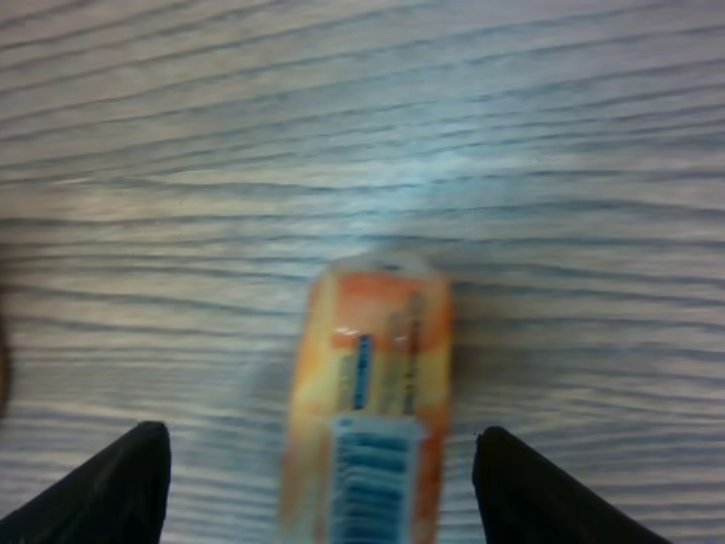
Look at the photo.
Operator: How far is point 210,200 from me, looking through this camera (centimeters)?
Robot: 14.1 cm
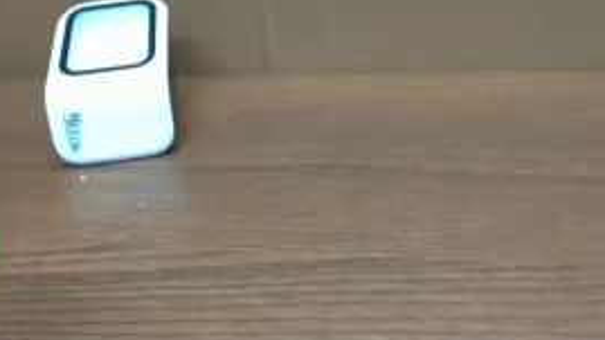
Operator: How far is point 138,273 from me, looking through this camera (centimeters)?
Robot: 42.5 cm
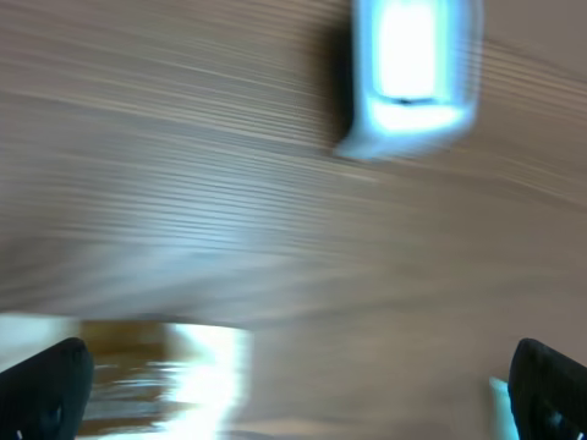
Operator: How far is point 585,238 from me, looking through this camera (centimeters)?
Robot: 46.3 cm
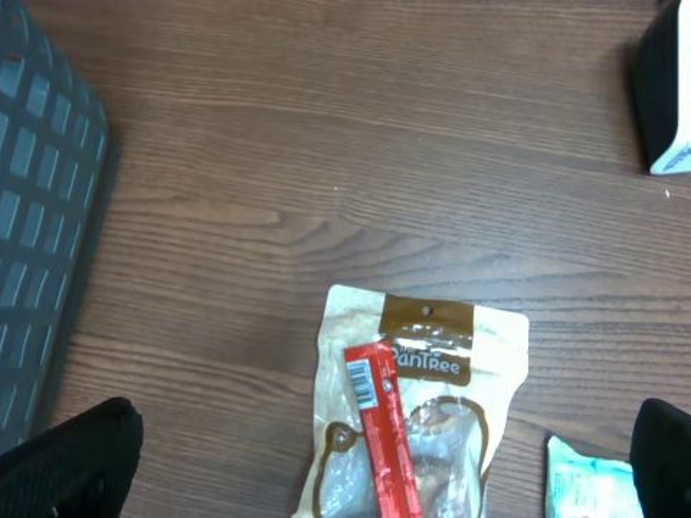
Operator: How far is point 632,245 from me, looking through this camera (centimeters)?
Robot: 35.9 cm
